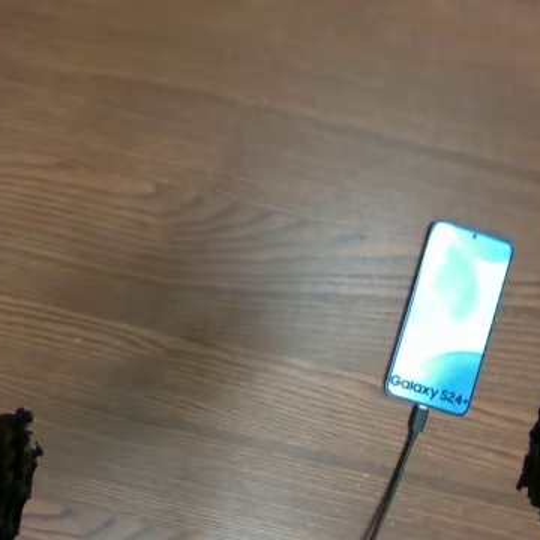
With 23 in more along my pointing direction, would I still be short of the phone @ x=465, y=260? Answer yes or no.
Answer:
no
In image terms, is the phone left of the end effector? Answer yes or no.
Answer:
no
